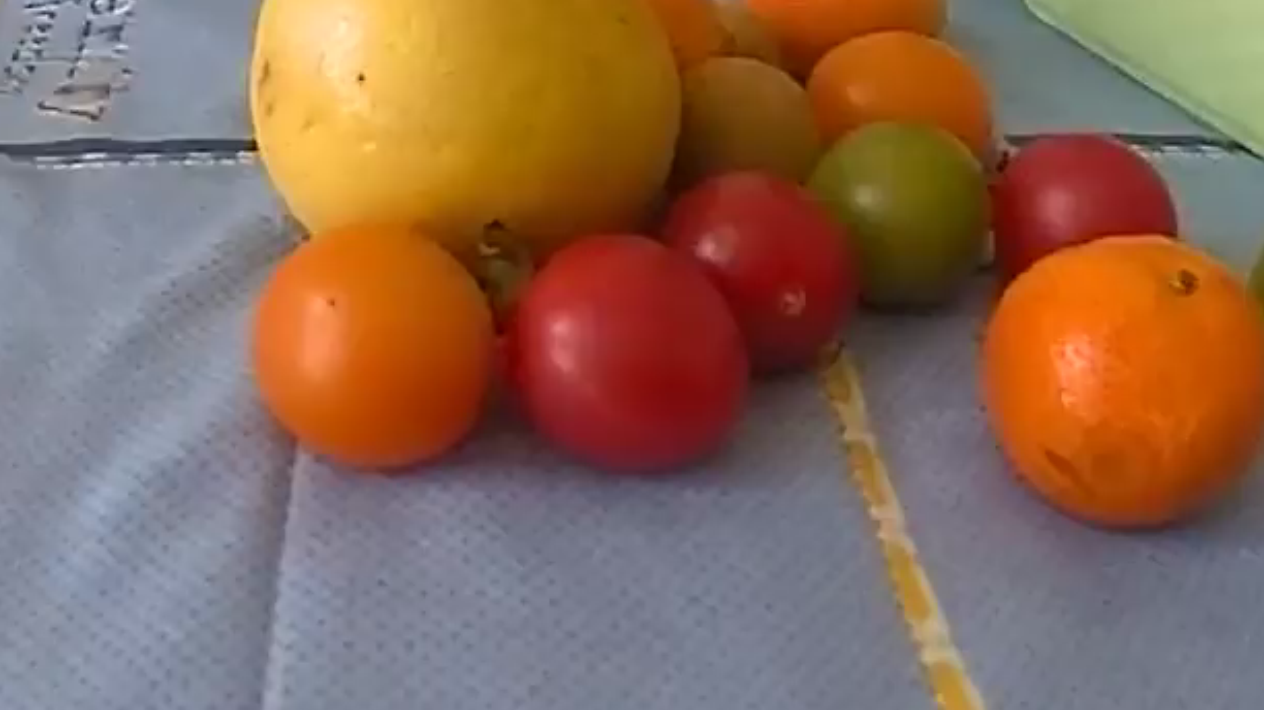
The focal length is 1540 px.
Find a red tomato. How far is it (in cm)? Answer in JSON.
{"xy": [759, 236], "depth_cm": 20.6}
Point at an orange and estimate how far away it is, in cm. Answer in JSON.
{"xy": [1126, 366], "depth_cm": 17.6}
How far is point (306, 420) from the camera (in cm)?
19.2
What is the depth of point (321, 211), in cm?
21.4
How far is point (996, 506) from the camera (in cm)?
19.3
